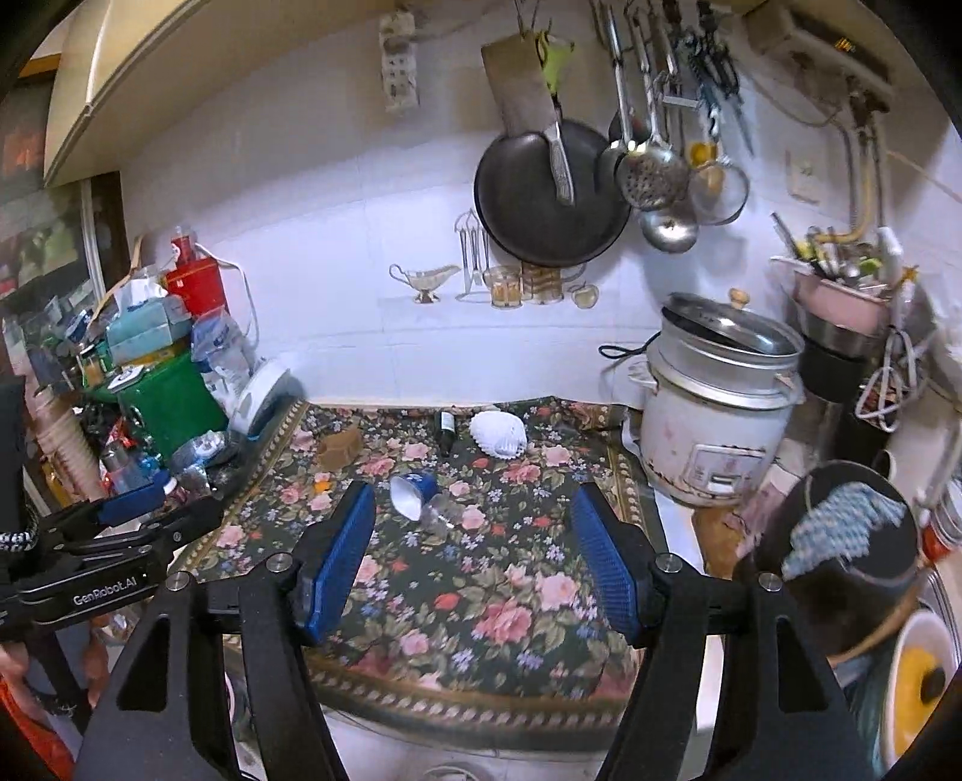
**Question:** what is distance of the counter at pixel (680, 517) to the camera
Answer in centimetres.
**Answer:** 45.6 centimetres.

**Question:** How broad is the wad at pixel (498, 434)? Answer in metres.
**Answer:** 0.107 metres.

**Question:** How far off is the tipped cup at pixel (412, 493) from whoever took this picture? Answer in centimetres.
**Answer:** 52.1 centimetres.

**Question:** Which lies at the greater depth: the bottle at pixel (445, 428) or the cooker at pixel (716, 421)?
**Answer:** The bottle.

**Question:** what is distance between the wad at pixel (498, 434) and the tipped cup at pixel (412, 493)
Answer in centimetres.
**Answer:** 17.9 centimetres.

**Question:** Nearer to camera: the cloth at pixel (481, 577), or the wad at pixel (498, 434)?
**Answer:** The cloth.

